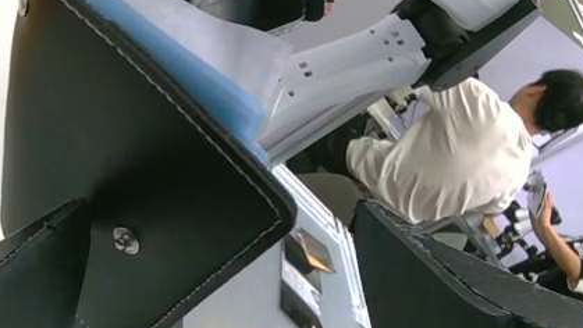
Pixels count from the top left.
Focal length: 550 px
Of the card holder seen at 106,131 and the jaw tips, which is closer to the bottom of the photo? the jaw tips
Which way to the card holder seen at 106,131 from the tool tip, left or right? left
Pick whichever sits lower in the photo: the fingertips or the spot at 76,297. the spot at 76,297
